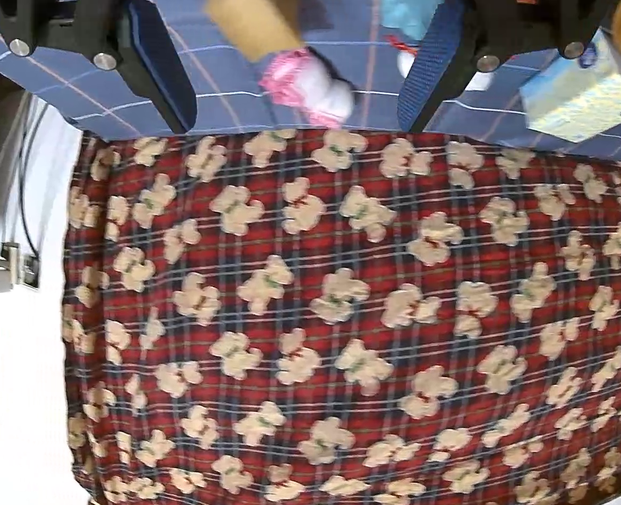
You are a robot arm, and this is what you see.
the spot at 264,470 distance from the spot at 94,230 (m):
0.481
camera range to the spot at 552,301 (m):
0.379
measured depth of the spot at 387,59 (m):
0.273
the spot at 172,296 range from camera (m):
0.456
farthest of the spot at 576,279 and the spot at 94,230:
spot at 94,230
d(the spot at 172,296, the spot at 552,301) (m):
0.562
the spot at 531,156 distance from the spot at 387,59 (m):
0.311
